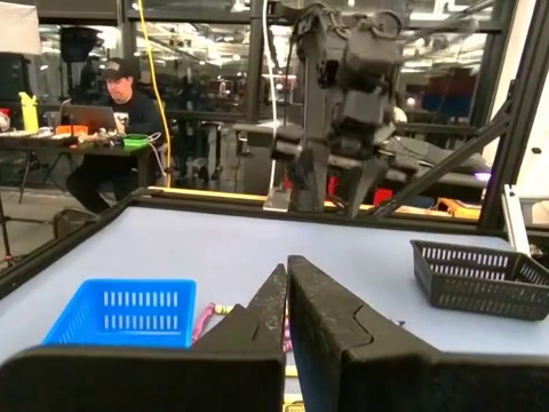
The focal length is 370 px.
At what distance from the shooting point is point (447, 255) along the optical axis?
0.559 m

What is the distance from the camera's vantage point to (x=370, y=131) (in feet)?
1.471

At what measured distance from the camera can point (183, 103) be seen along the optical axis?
10.238 ft

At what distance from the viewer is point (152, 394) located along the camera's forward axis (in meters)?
0.035

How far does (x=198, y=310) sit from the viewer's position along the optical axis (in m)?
0.416

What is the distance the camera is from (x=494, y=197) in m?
0.760

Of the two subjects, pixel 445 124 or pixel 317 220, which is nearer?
pixel 317 220

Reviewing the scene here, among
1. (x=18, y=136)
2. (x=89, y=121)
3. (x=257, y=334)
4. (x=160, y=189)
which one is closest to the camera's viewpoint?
(x=257, y=334)

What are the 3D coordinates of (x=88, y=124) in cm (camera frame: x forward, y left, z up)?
(201.3, 105.4, 46.4)

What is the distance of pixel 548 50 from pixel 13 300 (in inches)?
34.96

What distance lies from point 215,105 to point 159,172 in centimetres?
117.9

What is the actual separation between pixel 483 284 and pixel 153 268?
0.414m

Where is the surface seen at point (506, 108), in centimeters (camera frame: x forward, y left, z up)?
(72.2, -42.8, 18.2)

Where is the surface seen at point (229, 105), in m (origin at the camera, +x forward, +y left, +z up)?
(3.131, 0.389, 0.850)

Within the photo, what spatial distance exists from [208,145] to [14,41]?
1569 mm

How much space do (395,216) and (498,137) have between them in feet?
0.771

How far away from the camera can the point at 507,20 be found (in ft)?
10.645

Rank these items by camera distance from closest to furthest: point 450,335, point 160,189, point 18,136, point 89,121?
point 450,335 → point 160,189 → point 18,136 → point 89,121

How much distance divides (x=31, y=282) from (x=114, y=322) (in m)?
0.154

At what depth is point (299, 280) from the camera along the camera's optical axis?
3.44 inches

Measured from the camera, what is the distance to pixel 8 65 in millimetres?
2606

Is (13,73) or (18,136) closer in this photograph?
(18,136)

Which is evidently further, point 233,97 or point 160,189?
point 233,97
